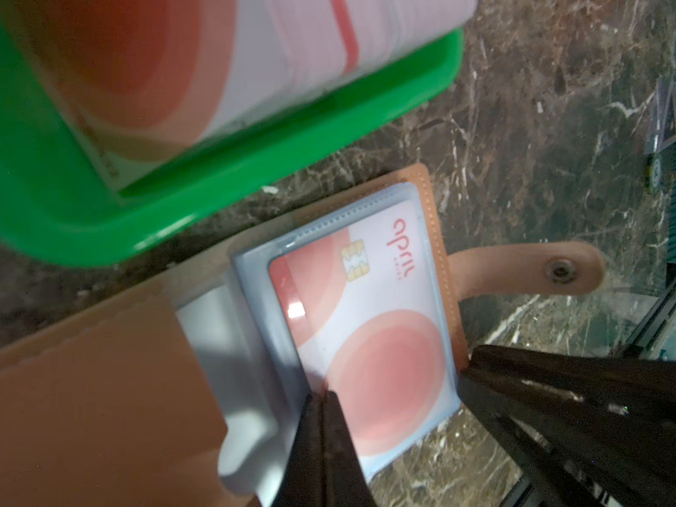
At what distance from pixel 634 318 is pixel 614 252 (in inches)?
4.25

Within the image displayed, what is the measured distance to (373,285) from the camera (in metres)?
0.093

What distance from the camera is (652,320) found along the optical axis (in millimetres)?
352

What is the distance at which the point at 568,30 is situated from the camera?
185mm

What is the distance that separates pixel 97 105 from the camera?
0.052 meters

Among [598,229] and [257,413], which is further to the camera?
[598,229]

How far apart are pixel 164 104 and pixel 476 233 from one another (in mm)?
148

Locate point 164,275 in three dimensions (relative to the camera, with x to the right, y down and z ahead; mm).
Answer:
(-46, 6, 73)

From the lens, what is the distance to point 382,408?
99 millimetres

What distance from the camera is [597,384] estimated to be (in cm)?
8.9

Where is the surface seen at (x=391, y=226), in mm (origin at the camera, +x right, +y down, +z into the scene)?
(17, -8, 95)

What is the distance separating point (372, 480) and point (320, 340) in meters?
0.083

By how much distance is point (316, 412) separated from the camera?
0.273 ft

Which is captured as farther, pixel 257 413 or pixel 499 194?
pixel 499 194

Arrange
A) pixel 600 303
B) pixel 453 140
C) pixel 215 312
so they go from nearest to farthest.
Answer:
pixel 215 312, pixel 453 140, pixel 600 303

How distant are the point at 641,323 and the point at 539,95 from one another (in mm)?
315

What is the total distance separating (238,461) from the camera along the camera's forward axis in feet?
0.275

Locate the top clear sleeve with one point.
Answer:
[257, 285]
